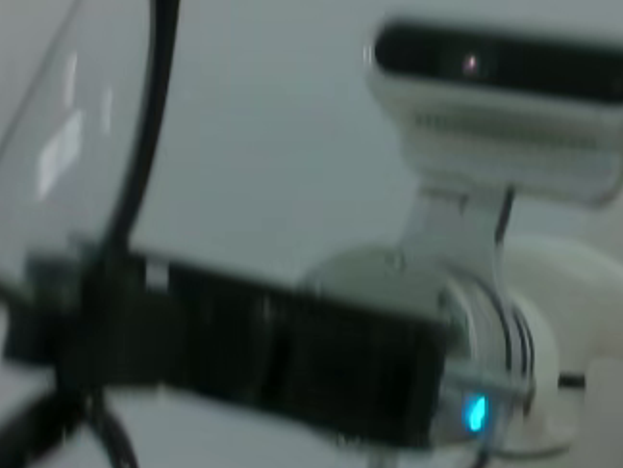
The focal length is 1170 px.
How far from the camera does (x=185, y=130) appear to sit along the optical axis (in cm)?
80.5

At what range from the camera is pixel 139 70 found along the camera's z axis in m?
0.814

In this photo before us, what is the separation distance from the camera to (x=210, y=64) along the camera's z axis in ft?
2.649

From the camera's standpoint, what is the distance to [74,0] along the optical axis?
0.828 meters

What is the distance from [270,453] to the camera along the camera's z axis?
2.559ft

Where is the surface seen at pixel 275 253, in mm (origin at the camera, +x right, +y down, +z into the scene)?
(-24, 13, 790)

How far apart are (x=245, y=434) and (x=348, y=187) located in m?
0.180

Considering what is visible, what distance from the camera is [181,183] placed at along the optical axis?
0.803 metres

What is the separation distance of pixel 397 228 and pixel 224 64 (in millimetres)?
163

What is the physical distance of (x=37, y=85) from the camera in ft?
2.700

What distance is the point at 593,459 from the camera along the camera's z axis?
1.636 meters

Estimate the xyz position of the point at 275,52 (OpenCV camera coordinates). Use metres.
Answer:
(-0.024, -0.122, 0.802)

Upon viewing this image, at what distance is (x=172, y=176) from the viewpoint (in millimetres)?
804

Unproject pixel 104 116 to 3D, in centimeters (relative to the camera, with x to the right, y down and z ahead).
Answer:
(-14.2, -8.1, 81.4)
